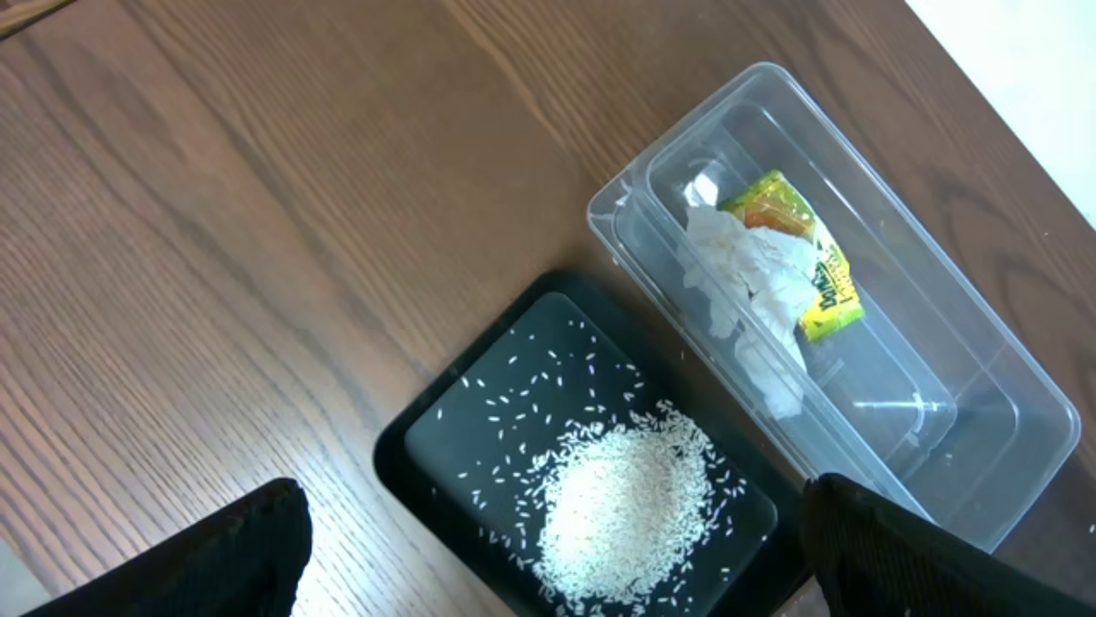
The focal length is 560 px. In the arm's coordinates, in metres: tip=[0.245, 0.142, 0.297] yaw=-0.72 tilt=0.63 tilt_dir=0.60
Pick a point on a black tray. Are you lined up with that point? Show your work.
Black tray: pixel (439, 444)
Spot straight below the gripper: (471, 421)
Error right in the picture ≈ -0.022 m
Error up in the picture ≈ -0.016 m
Picture right, in the arm's axes = (cos(yaw), sin(yaw)) = (cos(-0.72), sin(-0.72)) = (0.752, -0.659)
Picture up, in the arm's axes = (-sin(yaw), cos(yaw)) = (0.659, 0.752)
Move = error right · picture right + error up · picture up = -0.022 · (0.752, -0.659) + (-0.016) · (0.659, 0.752) = (-0.027, 0.002) m
Target = tip + move = (0.245, 0.142) + (-0.027, 0.002) = (0.218, 0.144) m
Length of the move = √((-0.027)² + 0.002²) = 0.027 m
Lined up (within 0.02 m)? 0.027 ≥ 0.02, so no
